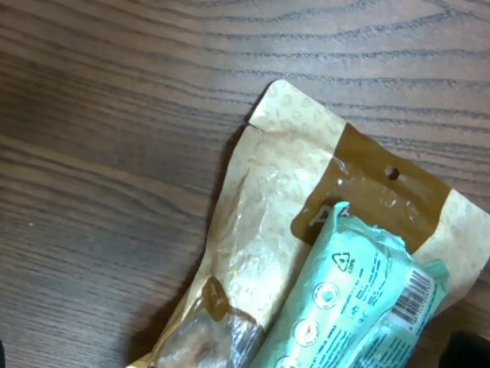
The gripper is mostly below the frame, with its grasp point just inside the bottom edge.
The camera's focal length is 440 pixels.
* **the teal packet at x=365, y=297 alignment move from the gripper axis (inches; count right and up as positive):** 2.9, -2.2
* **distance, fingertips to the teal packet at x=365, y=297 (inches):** 5.1
